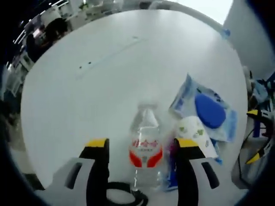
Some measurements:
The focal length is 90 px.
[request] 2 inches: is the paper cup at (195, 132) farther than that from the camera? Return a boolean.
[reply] true
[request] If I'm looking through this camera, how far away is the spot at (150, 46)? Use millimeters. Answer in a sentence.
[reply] The distance from the camera to the spot at (150, 46) is 274 millimeters.
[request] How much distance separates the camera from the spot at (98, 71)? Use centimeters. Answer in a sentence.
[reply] Seen from the camera, the spot at (98, 71) lies at a depth of 21.8 centimeters.
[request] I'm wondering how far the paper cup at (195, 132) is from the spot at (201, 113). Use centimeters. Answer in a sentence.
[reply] The real-world distance between the spot at (201, 113) and the paper cup at (195, 132) is approximately 8.6 centimeters.
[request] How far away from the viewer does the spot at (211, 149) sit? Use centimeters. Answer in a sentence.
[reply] The estimated depth of the spot at (211, 149) from the camera is 8.4 centimeters.
